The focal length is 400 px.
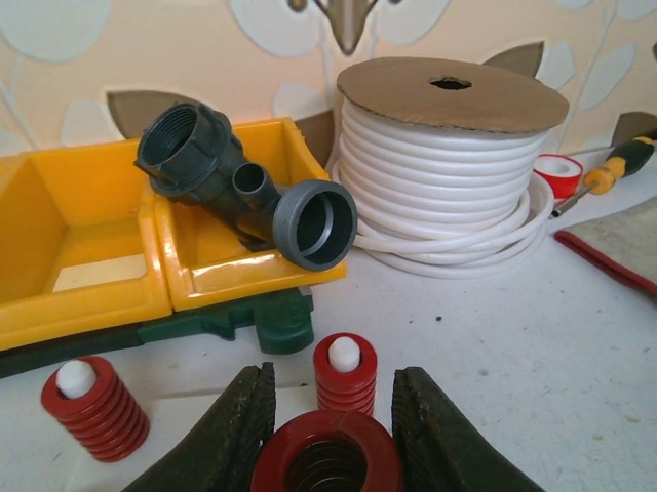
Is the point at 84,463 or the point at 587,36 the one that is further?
the point at 587,36

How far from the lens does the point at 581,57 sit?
429 millimetres

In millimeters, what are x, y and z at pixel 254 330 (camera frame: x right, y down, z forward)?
(-57, 56, 280)

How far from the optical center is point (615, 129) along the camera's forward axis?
500mm

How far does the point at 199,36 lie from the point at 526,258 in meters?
0.33

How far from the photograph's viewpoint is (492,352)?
0.26 m

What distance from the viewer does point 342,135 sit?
33.3cm

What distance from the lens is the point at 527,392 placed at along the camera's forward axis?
0.24 metres

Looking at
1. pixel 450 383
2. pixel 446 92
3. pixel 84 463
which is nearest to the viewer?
pixel 84 463

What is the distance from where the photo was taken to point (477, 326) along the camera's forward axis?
275 millimetres

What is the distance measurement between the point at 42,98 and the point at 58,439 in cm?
26.9

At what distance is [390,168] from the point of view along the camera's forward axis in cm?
28.5

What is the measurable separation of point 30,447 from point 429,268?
277mm

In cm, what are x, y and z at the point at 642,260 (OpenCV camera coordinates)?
(23.1, 0.7, 29.7)

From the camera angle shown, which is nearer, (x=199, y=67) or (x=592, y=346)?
(x=592, y=346)

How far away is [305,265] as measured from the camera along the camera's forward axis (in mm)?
243

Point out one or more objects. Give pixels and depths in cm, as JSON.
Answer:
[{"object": "smaller red spring", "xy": [345, 375], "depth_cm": 17.5}, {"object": "large spring", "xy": [325, 460], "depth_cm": 8.5}, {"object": "yellow plastic bin", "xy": [221, 273], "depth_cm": 26.3}, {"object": "dark grey pipe fitting", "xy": [240, 185], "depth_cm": 24.3}]

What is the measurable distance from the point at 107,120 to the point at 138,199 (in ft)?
0.24
